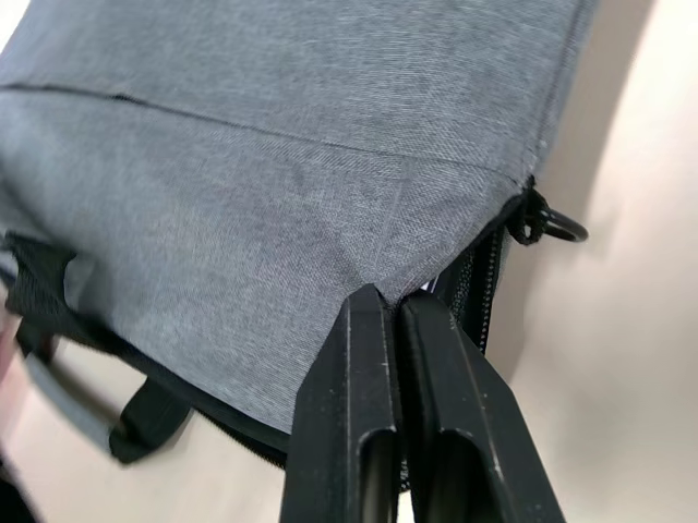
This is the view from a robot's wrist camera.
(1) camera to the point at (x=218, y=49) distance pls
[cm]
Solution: Its depth is about 14.2 cm.
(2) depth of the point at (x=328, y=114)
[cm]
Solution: Looks like 11.5 cm.
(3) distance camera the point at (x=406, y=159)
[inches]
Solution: Somewhere near 4.0 in.
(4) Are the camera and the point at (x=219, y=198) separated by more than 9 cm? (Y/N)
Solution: Y
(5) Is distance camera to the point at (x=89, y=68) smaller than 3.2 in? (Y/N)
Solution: N
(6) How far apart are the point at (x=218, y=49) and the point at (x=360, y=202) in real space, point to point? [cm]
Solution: approx 8.3 cm
